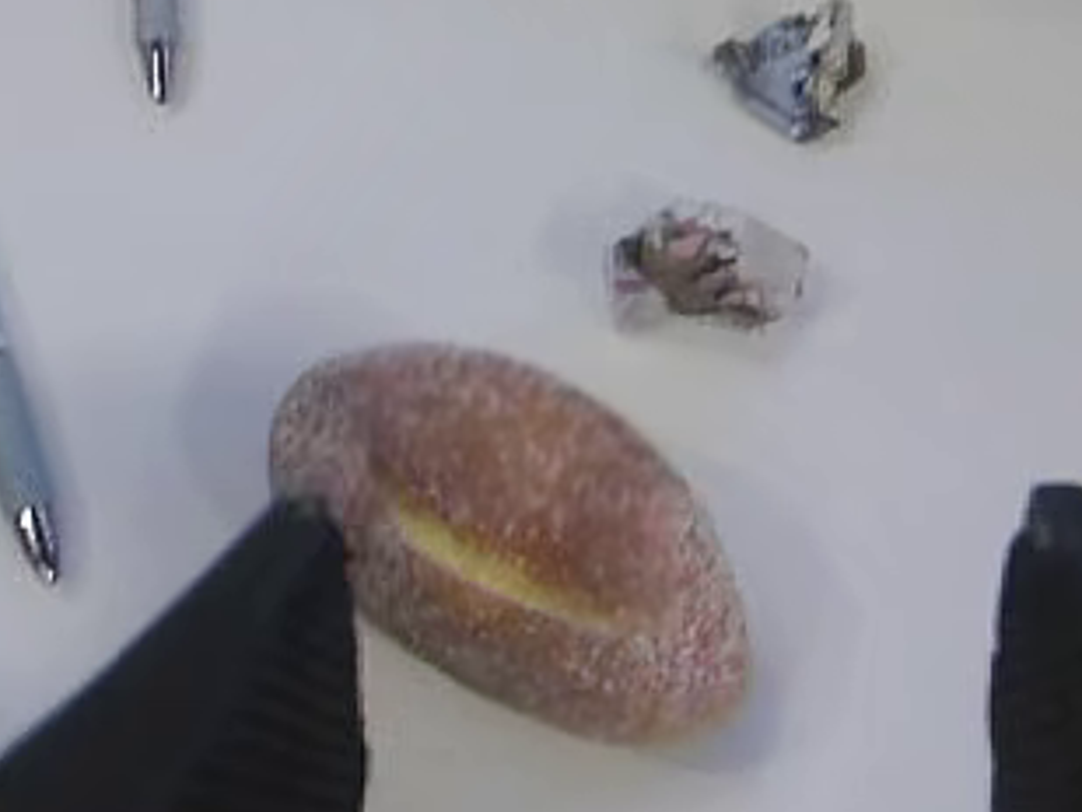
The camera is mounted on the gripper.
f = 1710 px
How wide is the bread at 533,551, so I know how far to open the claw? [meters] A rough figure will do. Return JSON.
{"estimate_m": 0.06}
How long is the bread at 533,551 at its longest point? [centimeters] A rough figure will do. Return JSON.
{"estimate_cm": 11}
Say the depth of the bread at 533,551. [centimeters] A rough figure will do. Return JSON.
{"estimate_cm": 34}
